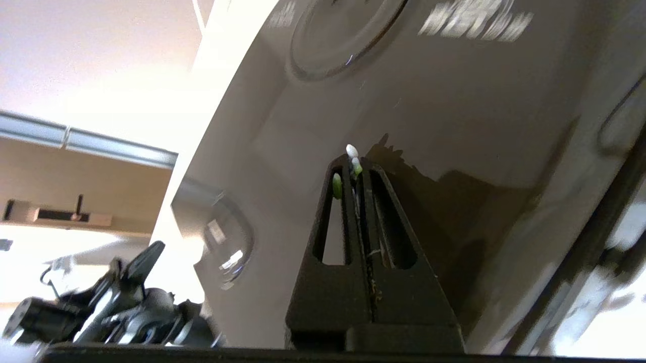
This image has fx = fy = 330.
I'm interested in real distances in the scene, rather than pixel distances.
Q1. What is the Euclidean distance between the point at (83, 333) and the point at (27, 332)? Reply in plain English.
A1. Just about 5.9 centimetres.

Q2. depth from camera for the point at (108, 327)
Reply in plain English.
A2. Around 45.9 centimetres.

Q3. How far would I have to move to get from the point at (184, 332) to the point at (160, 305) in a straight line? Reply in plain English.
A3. 6.1 centimetres

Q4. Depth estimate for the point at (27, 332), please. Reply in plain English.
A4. It's roughly 41.3 centimetres from the lens.

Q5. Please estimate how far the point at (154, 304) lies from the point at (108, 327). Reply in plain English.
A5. It comes to 6.2 centimetres.

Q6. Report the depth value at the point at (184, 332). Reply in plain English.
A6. The depth is 50.8 centimetres.

